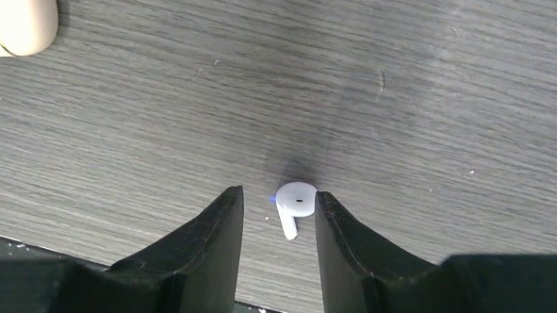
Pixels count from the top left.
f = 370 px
Q: Within 20 millimetres, is the end effector aimed at the white earbud located at (296, 197)?
A: Yes.
Q: Please tell me the depth of the white earbud located at (296, 197) as seen from the camera.
A: 156 millimetres.
